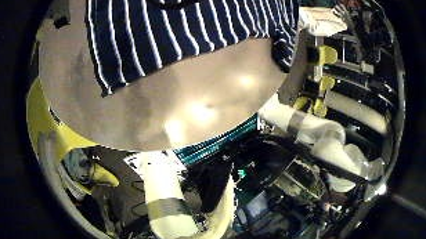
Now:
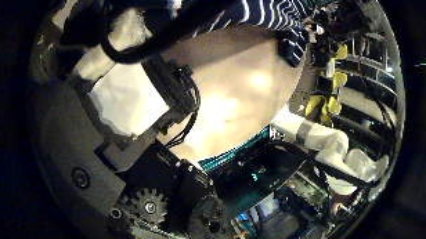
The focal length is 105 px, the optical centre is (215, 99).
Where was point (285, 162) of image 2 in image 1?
[275, 159]
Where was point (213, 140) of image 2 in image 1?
[191, 123]
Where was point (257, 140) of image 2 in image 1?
[244, 132]
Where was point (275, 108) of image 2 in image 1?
[265, 94]
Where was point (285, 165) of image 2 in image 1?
[275, 162]
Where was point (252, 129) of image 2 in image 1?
[238, 116]
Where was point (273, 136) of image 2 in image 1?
[261, 129]
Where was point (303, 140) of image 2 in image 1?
[296, 130]
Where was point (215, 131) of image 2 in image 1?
[193, 112]
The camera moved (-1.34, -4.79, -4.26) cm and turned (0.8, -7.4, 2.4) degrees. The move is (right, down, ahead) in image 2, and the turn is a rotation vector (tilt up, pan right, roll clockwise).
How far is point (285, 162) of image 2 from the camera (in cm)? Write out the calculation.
In image 1: (275, 159)
Lens distortion: too large to triangulate
Estimated depth ≈ 33.5 cm
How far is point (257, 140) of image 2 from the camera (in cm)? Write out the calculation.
In image 1: (244, 132)
Lens distortion: small
With the camera's turn undone = (244, 132) rotated by (-0.8, 7.4, -2.4) degrees = (261, 134)
Shift in y = 134 − 140 = -6 px, too small to triangulate
Estimated depth ≈ 41.9 cm
